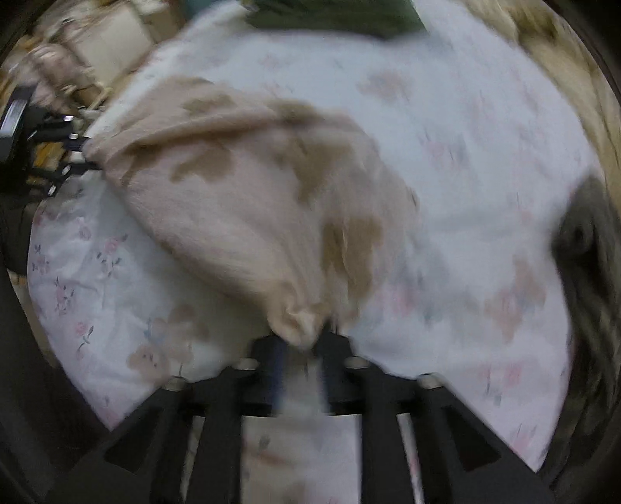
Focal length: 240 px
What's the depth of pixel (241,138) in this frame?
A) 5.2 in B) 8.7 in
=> A
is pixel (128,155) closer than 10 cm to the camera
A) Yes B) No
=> B
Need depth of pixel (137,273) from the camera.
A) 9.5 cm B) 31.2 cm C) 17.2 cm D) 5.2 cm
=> C
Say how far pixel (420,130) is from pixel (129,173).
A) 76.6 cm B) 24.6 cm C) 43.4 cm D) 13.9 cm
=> B
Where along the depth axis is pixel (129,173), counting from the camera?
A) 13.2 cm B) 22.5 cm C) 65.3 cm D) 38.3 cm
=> A
